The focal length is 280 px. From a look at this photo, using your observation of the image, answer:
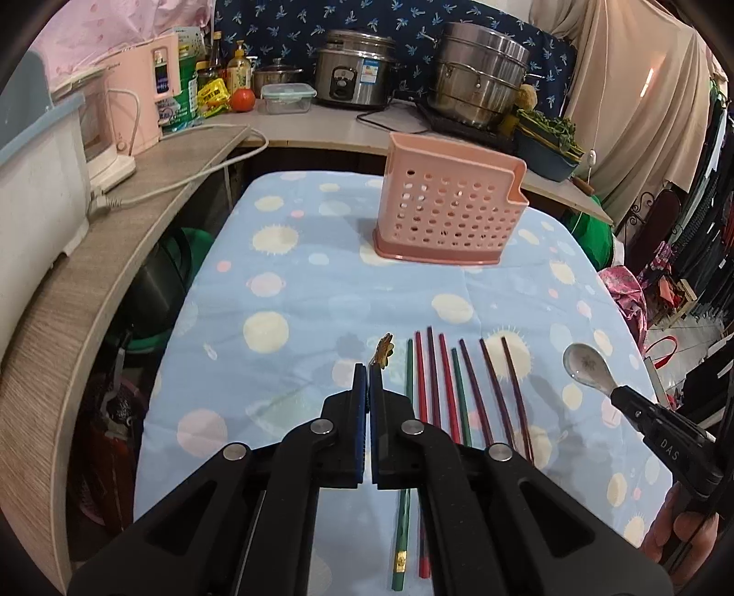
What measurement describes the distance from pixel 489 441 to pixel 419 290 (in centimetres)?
18.3

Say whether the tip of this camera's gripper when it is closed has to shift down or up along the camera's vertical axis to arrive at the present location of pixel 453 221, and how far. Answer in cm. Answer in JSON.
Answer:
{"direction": "up", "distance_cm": 12.4}

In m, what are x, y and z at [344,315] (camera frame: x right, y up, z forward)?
(-0.024, -0.018, 0.288)

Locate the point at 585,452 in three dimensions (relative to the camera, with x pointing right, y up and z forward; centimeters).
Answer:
(24.0, -17.2, 20.6)

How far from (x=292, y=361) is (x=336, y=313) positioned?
0.07 m

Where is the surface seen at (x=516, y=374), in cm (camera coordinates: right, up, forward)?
(16.0, -8.3, 26.6)

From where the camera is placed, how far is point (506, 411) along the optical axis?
23.5 centimetres

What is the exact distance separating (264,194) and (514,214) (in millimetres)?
379

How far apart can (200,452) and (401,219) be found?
12.28 inches

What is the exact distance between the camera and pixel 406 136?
284mm

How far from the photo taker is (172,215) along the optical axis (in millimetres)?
276

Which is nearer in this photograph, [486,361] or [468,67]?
[486,361]

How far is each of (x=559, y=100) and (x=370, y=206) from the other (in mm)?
1048

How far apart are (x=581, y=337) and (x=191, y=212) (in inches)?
32.21

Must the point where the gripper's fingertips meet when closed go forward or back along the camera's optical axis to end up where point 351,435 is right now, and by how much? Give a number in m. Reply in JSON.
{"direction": "back", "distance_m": 0.053}

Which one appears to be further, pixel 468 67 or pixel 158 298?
pixel 468 67

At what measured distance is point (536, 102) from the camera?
0.67m

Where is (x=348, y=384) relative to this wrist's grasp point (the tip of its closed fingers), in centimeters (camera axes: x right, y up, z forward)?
(-1.7, -4.2, 11.0)

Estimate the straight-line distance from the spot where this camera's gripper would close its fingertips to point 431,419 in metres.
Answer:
0.14

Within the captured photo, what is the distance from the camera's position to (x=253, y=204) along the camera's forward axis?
0.40 m

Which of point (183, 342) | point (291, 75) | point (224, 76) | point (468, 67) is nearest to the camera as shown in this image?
point (183, 342)

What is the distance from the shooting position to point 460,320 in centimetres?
30.3

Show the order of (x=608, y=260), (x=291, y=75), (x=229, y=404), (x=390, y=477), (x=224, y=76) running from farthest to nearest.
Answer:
(x=608, y=260) > (x=291, y=75) > (x=224, y=76) > (x=229, y=404) > (x=390, y=477)

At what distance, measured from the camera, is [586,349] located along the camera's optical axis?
0.697ft

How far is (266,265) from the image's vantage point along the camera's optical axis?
12.45 inches

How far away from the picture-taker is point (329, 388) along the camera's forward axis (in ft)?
0.77

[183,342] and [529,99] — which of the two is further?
[529,99]
